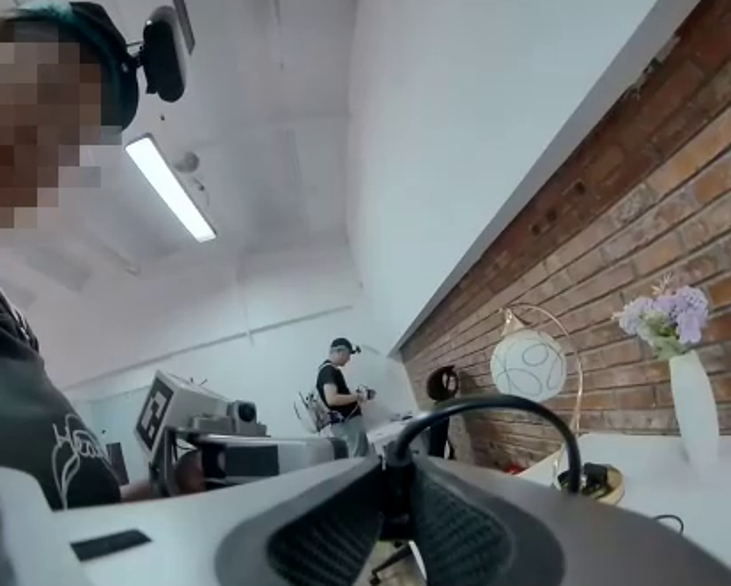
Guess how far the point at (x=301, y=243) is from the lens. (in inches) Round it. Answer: 137 inches
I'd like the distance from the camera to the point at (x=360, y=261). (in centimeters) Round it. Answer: 300 centimeters
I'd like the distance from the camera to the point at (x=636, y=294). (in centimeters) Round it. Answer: 42 centimeters
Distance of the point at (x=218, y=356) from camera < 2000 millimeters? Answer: no
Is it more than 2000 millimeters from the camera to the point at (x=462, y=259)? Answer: no
